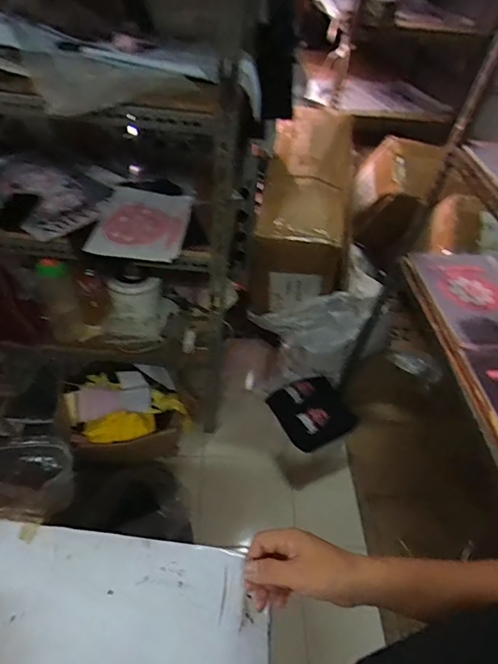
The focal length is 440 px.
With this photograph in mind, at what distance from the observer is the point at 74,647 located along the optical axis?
0.464 m

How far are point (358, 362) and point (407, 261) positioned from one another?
599 mm

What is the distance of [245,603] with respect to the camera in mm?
514

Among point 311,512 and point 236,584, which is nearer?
point 236,584

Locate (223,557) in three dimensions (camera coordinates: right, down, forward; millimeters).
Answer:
(-32, 282, 557)

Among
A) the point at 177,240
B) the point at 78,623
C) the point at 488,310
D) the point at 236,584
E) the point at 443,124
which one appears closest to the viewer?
the point at 78,623

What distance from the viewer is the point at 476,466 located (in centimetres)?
147.8

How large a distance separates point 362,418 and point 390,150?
1052mm

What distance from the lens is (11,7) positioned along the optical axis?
1.232 metres

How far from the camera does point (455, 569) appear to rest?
430 mm

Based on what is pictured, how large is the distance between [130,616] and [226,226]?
1.343 metres

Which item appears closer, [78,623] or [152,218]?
[78,623]

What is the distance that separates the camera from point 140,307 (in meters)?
1.405

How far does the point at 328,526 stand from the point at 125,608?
1.149m

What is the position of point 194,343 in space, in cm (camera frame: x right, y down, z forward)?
(-16.4, 3.3, 132.8)

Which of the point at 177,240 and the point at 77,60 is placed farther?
the point at 177,240

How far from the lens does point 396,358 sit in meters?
1.728

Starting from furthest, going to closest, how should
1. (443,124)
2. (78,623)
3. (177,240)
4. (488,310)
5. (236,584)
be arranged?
(443,124) → (488,310) → (177,240) → (236,584) → (78,623)

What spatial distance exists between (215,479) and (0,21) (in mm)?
1413

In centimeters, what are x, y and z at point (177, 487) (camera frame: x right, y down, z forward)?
(-22.5, 49.3, 140.5)

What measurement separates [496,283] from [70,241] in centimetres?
118.8

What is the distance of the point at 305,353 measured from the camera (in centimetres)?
158.8

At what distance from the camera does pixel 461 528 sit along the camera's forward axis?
4.769 ft
